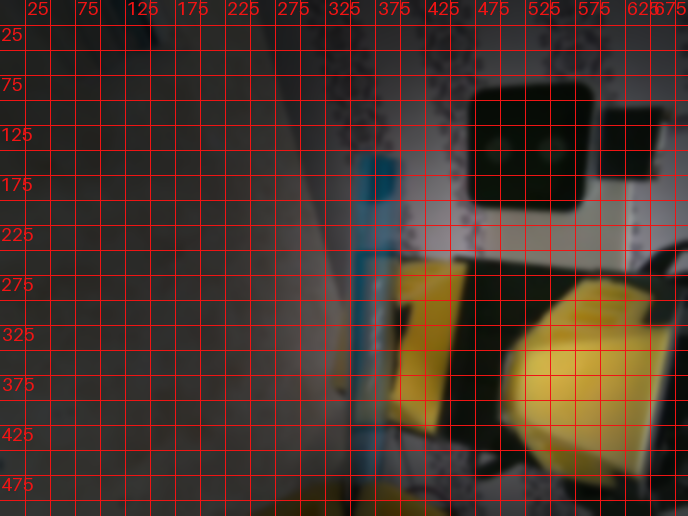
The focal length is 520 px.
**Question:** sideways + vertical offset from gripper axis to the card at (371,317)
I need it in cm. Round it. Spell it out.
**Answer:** right: zero centimetres, up: four centimetres

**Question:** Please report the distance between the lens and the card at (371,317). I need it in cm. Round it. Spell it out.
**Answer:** eight centimetres

